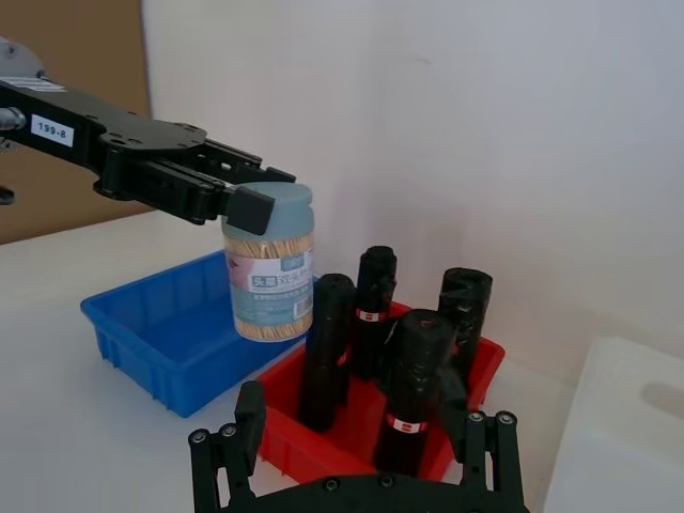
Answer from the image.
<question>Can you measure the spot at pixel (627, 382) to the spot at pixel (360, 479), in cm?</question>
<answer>42.5 cm</answer>
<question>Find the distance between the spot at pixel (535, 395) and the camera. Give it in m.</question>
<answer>0.500 m</answer>
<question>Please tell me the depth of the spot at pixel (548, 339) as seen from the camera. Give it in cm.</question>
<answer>52.9 cm</answer>
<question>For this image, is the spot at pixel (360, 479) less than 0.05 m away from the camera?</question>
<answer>No</answer>
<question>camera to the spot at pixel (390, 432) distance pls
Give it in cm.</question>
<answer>35.1 cm</answer>
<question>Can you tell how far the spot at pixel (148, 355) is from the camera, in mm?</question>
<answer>397 mm</answer>
